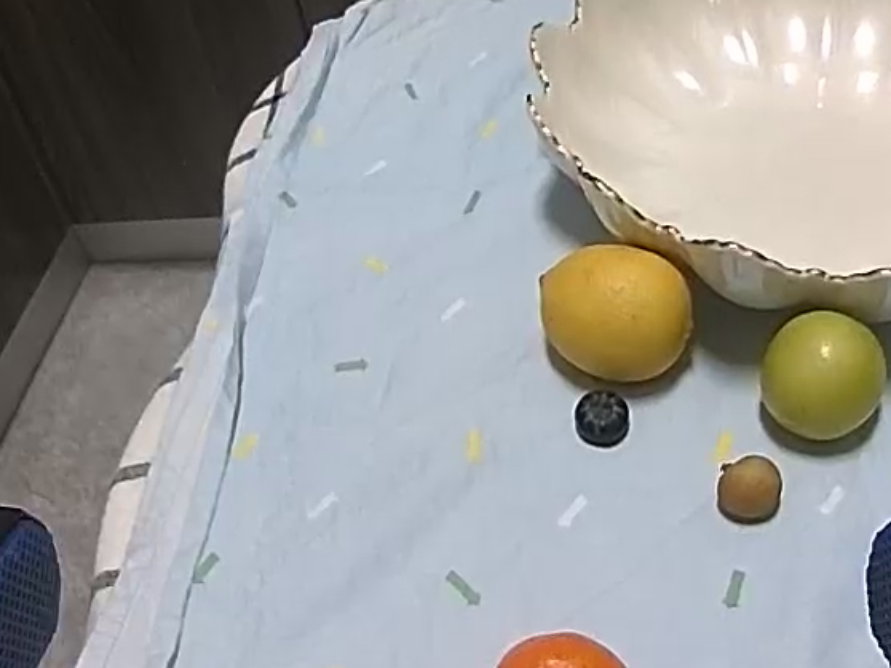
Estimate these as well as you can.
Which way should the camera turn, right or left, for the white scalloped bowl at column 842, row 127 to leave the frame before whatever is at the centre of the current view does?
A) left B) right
A)
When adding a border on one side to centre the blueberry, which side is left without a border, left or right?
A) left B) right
A)
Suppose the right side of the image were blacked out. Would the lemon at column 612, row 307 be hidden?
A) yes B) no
A)
